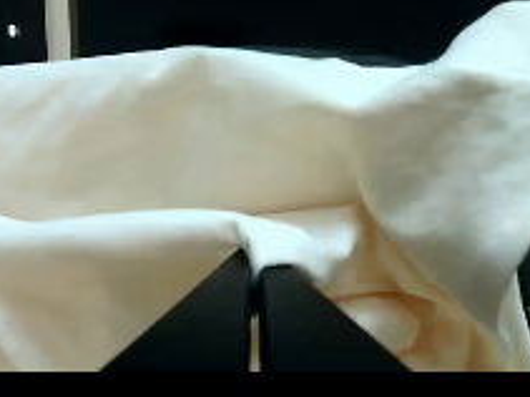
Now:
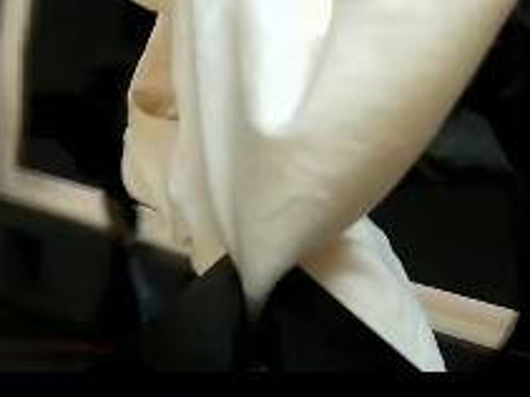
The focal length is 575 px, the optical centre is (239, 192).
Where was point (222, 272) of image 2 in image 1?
on the gripper
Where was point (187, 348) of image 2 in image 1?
on the gripper
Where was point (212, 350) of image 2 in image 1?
on the gripper
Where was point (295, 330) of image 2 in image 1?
on the gripper
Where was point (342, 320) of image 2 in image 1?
on the gripper
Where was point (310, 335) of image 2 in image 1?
on the gripper
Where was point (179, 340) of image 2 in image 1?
on the gripper
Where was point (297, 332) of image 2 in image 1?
on the gripper
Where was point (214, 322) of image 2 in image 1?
on the gripper
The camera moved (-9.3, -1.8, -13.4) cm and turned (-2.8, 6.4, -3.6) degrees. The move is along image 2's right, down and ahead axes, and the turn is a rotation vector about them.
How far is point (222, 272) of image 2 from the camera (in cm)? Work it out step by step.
Same point in image 1: it moves with the camera, so can't triangulate
Depth by eye ≈ 14.2 cm
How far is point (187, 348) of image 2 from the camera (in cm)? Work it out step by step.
Same point in image 1: it moves with the camera, so can't triangulate
Depth by eye ≈ 10.6 cm
